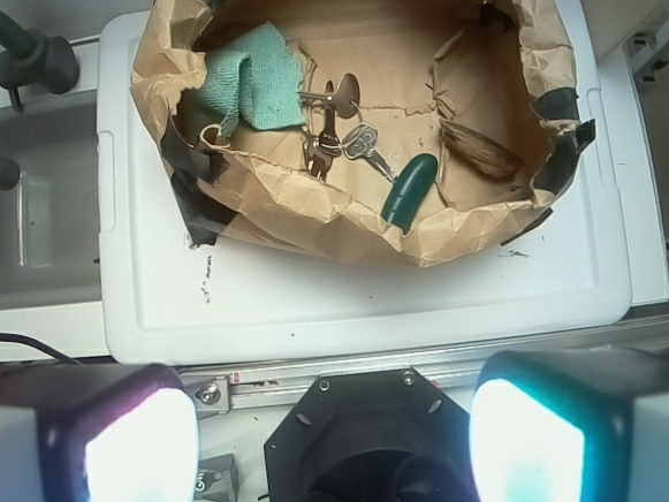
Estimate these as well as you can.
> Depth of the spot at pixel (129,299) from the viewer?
I'd estimate 29.7 centimeters.
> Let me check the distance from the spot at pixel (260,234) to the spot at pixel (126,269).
I get 14.9 centimeters.
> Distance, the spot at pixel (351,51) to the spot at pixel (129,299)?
Estimated: 27.4 centimeters.
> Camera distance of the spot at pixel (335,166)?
Depth: 30.4 centimeters.
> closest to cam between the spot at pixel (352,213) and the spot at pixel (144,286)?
Closer: the spot at pixel (352,213)
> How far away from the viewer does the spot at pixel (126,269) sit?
About 29.9 centimeters.
